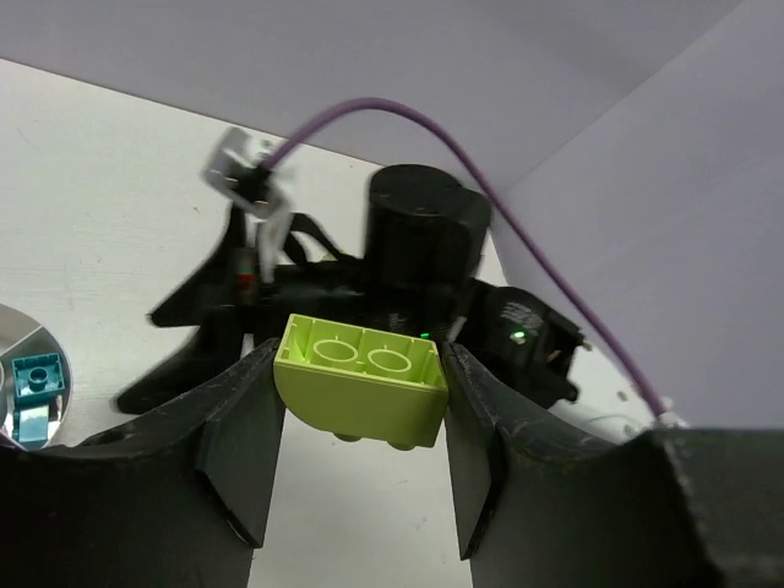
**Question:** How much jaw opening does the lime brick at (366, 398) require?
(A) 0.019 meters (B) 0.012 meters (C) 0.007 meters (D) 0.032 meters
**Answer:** D

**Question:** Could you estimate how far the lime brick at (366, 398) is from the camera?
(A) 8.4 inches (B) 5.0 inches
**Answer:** B

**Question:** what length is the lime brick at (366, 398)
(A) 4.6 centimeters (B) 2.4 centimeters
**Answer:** A

